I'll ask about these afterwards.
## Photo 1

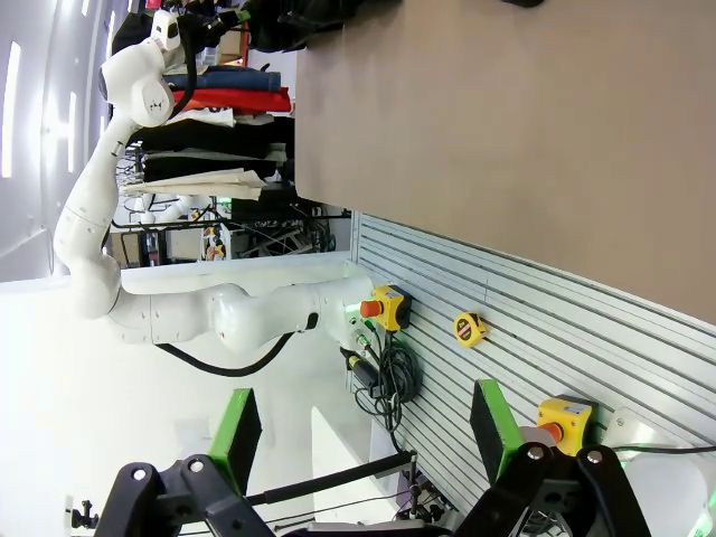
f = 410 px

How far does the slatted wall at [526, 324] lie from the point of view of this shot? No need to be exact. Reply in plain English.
The distance from the camera to the slatted wall at [526, 324] is 60 cm.
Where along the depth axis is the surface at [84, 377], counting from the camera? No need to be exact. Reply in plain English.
Looking through the camera, the surface at [84, 377] is about 157 cm away.
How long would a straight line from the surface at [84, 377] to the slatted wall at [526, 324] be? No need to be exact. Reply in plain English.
The surface at [84, 377] and the slatted wall at [526, 324] sit about 187 cm from each other.
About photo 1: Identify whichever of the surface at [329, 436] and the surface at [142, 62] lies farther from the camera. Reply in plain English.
As for the surface at [329, 436] and the surface at [142, 62], the farther away is the surface at [329, 436].
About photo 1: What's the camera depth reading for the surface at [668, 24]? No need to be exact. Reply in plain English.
The surface at [668, 24] appears at a camera distance of 22 cm.
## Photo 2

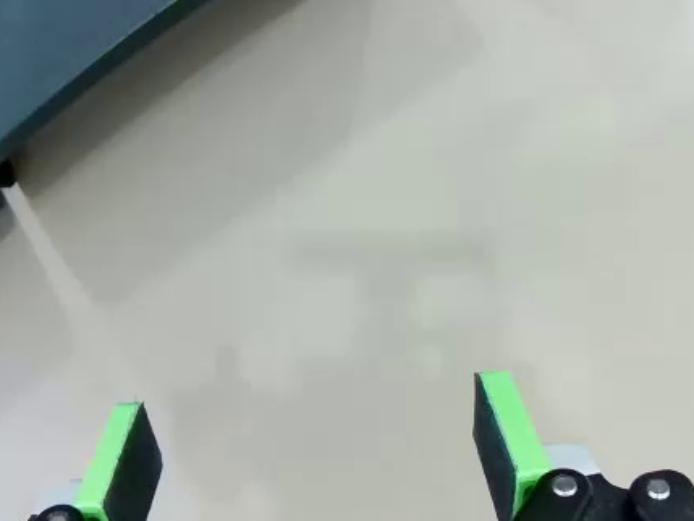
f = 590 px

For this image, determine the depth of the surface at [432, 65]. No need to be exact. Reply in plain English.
The distance between the lens and the surface at [432, 65] is 25 cm.
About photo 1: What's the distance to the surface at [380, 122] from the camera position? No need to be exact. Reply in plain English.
The depth of the surface at [380, 122] is 66 cm.
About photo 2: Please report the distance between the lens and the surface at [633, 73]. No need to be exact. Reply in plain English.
The camera is separated from the surface at [633, 73] by 24 cm.
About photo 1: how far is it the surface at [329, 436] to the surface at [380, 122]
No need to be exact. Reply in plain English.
Measured point to point, the surface at [329, 436] and the surface at [380, 122] are 95 cm apart.
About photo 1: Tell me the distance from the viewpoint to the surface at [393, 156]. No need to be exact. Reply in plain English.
The surface at [393, 156] has a depth from the camera of 64 cm.
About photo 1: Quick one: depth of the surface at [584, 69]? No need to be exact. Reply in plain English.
The estimated depth of the surface at [584, 69] from the camera is 32 cm.
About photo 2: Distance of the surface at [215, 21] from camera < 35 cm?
yep
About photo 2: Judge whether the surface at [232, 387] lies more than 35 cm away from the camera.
nope
